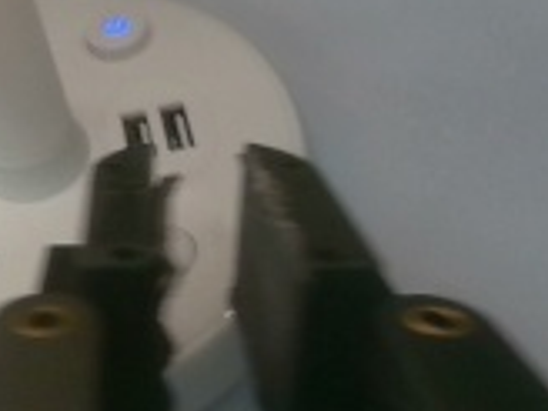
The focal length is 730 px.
the small blue light @ (118, 35) → the point at (98, 75) length	0.4 in
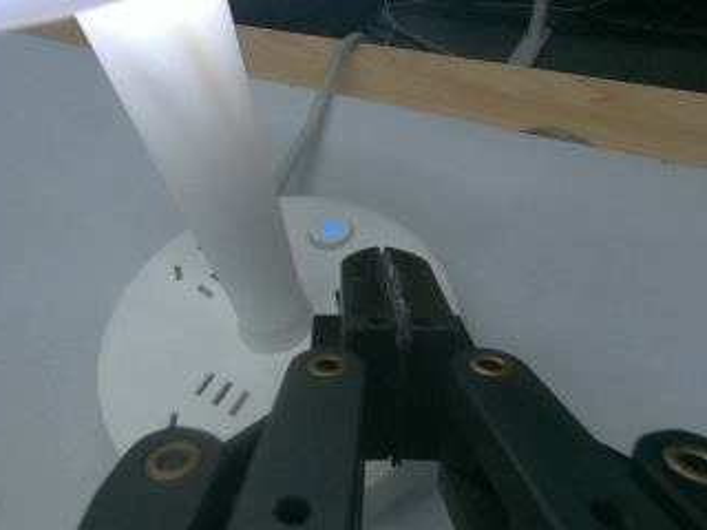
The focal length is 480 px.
the small round button @ (330, 232) → the white stem @ (199, 166) length	3.2 in
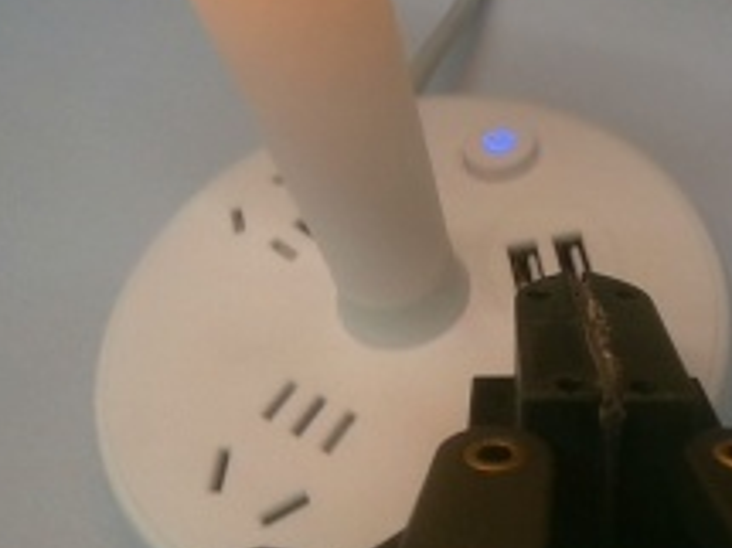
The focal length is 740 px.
the point at (607, 485) → the point at (430, 239) length	2.0 in
